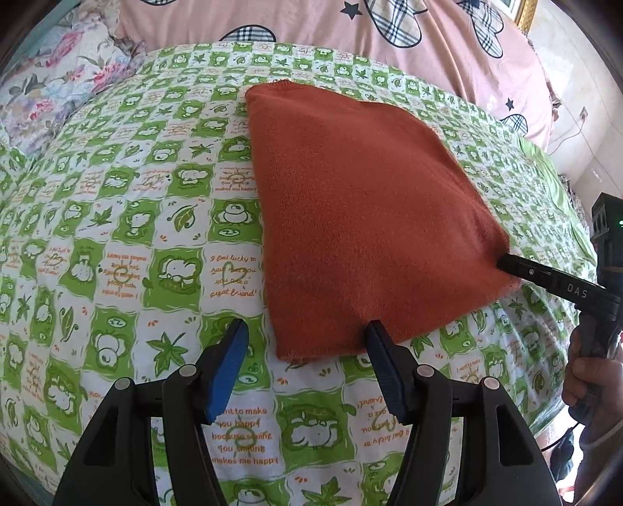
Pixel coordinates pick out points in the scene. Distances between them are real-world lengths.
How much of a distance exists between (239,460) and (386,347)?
0.094 metres

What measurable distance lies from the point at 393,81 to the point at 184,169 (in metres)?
0.461

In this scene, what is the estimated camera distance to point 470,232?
0.176 metres

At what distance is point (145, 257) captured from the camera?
13.9 cm

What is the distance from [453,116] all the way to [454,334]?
500mm

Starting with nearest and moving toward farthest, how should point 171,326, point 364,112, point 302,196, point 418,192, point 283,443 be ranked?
point 283,443, point 171,326, point 302,196, point 418,192, point 364,112

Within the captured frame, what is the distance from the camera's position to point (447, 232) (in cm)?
16.0

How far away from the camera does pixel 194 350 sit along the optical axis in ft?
0.385

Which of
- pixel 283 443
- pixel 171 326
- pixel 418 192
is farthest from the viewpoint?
pixel 418 192

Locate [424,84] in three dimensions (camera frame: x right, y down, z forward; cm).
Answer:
(27.0, -40.3, 38.6)

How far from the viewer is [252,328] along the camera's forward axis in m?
0.130

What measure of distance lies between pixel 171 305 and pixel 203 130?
0.665 feet

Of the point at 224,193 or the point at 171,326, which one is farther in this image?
the point at 224,193

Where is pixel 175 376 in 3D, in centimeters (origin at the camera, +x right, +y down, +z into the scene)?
(-4.6, 4.0, 6.8)

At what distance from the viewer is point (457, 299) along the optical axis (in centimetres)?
13.8

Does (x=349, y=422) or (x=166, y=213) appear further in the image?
(x=166, y=213)

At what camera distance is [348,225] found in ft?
0.462

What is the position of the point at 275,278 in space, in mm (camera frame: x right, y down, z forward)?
(-17, 9, 129)

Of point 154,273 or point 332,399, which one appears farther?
point 154,273

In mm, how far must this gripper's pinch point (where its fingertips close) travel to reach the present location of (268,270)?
36

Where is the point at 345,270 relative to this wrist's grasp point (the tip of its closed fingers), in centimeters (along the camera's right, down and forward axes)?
(2.2, -3.0, 0.0)

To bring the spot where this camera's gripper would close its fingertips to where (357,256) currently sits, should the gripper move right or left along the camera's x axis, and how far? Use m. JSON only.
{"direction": "right", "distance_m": 0.029}

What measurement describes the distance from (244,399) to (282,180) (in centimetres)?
13.3

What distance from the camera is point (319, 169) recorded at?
16.0 cm

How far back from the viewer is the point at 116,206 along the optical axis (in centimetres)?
15.2

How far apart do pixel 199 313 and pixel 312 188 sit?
0.342ft

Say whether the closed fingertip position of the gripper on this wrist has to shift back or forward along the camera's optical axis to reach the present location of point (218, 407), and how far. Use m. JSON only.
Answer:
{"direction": "back", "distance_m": 0.063}
